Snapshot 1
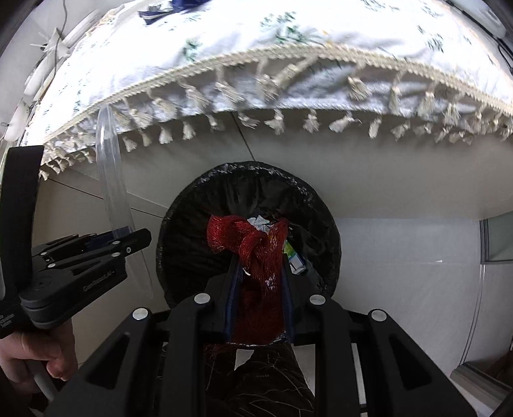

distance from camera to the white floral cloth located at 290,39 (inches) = 3
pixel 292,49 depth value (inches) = 4
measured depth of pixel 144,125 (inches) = 6
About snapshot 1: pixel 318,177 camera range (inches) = 14
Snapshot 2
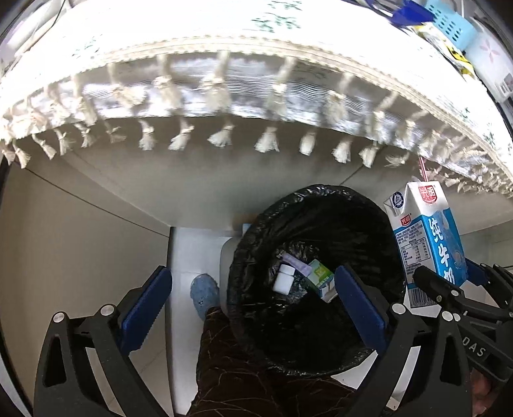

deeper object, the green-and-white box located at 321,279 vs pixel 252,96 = green-and-white box located at 321,279
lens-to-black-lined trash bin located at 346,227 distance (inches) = 14
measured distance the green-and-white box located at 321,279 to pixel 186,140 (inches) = 16
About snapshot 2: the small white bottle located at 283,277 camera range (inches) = 17
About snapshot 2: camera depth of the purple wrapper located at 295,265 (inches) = 18
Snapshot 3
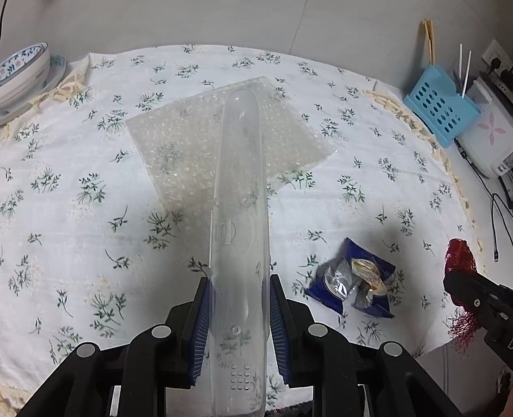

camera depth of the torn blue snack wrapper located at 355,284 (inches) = 9
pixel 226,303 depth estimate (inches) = 5
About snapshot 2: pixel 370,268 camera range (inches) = 13
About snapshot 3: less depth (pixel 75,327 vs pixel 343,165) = pixel 75,327
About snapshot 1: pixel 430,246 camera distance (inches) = 28
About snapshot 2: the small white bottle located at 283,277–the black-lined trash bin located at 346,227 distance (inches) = 7
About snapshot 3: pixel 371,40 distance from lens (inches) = 16
